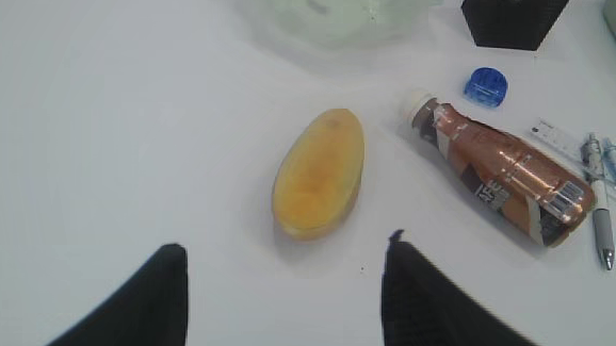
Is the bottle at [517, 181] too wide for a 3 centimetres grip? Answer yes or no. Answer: Yes
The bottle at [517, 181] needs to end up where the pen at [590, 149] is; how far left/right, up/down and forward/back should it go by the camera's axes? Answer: Right by 10.8 centimetres, up by 2.3 centimetres, forward by 8.8 centimetres
